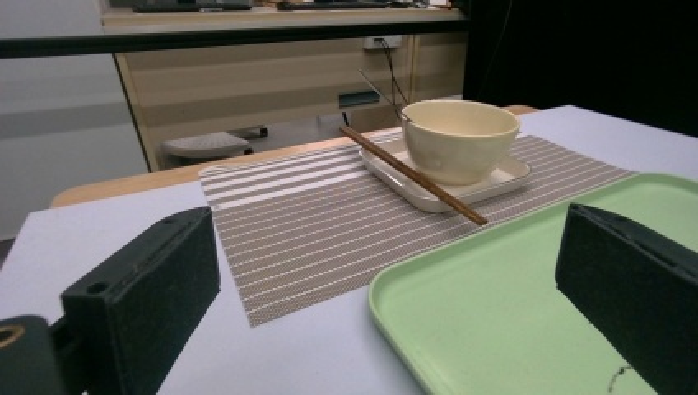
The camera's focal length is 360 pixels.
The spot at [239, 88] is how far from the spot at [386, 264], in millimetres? 1280 mm
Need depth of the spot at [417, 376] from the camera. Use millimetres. 183 mm
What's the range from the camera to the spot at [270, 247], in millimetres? 292 mm
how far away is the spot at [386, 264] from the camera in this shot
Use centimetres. 27.3 cm
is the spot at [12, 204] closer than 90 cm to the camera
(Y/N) N
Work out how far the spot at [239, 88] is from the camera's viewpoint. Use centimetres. 137.3 cm
